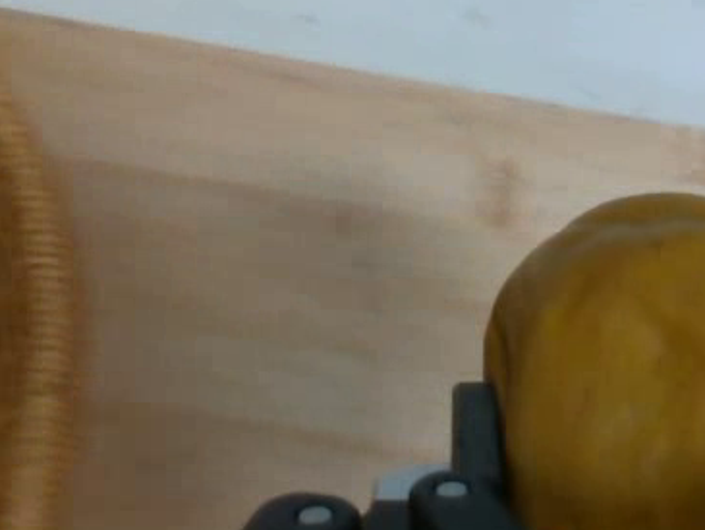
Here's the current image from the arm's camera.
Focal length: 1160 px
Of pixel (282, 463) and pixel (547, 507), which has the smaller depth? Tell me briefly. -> Of pixel (547, 507) and pixel (282, 463), the one nearer the lens is pixel (547, 507).
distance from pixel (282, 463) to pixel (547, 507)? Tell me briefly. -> Straight-line distance, pixel (282, 463) to pixel (547, 507): 206 millimetres.
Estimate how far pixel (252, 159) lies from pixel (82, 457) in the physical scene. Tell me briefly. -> Between pixel (82, 457) and pixel (252, 159), the distance is 107 millimetres.
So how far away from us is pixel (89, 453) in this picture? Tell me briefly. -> In camera coordinates, pixel (89, 453) has a depth of 360 millimetres.
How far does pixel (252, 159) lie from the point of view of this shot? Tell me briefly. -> Along the camera's viewing axis, pixel (252, 159) is 384 millimetres out.
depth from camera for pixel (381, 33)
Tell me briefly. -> Measured from the camera, pixel (381, 33) is 399 millimetres away.
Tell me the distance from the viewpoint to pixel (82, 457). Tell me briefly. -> Measured from the camera, pixel (82, 457) is 360 millimetres away.
